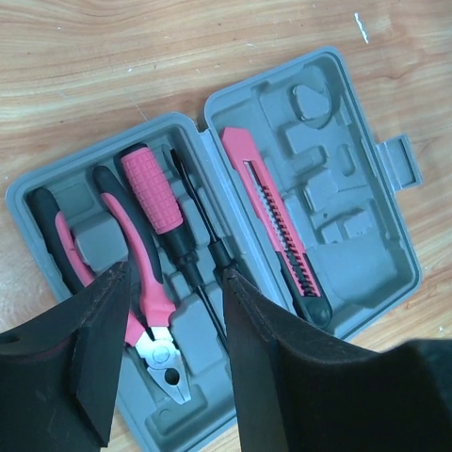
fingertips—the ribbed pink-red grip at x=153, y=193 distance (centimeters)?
8.7 cm.
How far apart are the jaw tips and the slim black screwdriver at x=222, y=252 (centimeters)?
10.1 cm.
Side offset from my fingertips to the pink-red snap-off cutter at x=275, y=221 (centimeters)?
Right by 6.8 cm.
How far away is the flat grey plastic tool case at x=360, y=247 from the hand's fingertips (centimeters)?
20.7 cm.
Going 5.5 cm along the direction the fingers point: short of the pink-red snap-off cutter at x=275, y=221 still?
Yes.
